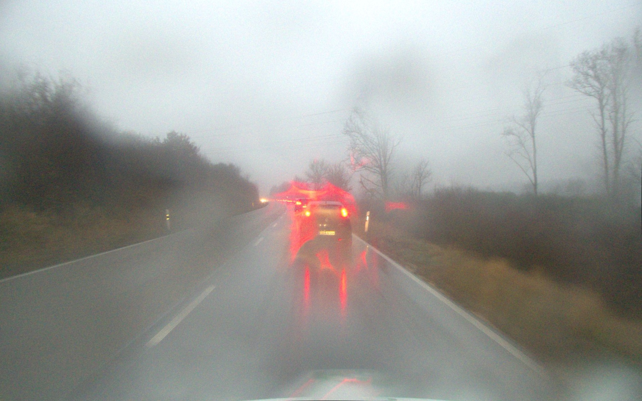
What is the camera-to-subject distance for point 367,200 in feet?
82.4

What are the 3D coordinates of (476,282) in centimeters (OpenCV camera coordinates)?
(273, 147, 979)

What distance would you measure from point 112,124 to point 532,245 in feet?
68.7

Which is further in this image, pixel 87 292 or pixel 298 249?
pixel 298 249

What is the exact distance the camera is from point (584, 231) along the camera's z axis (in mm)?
15186

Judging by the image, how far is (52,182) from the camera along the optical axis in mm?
21701

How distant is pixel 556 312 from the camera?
7.04 meters

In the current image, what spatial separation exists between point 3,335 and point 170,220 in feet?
62.4

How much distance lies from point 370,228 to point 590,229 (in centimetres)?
1168

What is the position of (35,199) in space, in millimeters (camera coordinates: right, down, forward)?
(-10988, 104, 20397)

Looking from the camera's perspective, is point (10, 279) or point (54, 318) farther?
point (10, 279)

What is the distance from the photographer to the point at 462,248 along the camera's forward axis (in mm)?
20120

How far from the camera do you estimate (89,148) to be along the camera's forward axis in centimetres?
2571

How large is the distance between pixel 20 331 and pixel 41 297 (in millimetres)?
2336

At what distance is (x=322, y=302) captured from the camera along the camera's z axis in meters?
15.9

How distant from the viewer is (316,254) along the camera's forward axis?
635 inches

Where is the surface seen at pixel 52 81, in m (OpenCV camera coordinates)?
(-12.42, -5.01, 24.47)

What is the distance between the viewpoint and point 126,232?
75.8 feet

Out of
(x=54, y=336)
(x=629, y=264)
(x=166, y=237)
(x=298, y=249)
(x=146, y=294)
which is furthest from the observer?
(x=166, y=237)

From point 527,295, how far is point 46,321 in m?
6.69

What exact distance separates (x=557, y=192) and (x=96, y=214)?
3513 cm

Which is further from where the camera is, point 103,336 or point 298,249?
point 298,249

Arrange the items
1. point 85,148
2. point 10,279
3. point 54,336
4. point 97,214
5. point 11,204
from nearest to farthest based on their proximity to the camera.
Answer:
point 54,336 → point 10,279 → point 11,204 → point 97,214 → point 85,148
